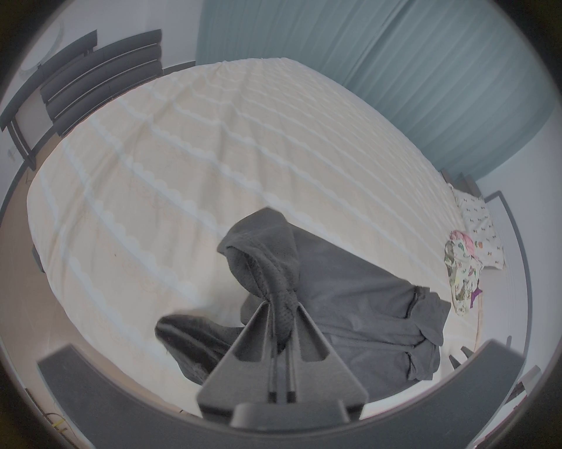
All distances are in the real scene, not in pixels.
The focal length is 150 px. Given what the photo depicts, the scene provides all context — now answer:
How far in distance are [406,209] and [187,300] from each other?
50.4 centimetres

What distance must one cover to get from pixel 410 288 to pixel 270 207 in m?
0.297

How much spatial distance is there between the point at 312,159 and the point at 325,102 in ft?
1.273

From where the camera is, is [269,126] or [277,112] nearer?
[269,126]

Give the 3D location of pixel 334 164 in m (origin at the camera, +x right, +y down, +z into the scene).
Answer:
(0.112, -0.125, 0.294)

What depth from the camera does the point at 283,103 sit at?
1.128ft

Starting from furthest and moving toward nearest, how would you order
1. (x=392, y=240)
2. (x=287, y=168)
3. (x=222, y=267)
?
(x=392, y=240) > (x=287, y=168) > (x=222, y=267)

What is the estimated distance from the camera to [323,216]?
230 millimetres

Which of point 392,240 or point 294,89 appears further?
point 294,89

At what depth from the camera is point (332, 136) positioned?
344mm

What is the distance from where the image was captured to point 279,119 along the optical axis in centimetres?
30.0

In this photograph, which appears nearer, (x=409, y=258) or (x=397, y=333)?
(x=397, y=333)

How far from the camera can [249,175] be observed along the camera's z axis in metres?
0.213

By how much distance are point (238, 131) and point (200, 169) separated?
11.0 cm

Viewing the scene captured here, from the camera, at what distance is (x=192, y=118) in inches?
8.61

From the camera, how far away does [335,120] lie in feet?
1.320

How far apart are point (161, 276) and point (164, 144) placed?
0.195 m

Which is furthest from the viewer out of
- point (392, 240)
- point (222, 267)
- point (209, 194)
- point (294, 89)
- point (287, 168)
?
point (294, 89)

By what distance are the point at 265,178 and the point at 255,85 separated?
0.374 meters

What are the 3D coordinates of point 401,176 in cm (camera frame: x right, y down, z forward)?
(40.8, -16.2, 41.6)

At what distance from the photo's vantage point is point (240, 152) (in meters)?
0.224

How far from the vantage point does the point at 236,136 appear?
0.771ft

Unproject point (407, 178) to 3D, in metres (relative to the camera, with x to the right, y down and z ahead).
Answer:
(0.455, -0.165, 0.434)
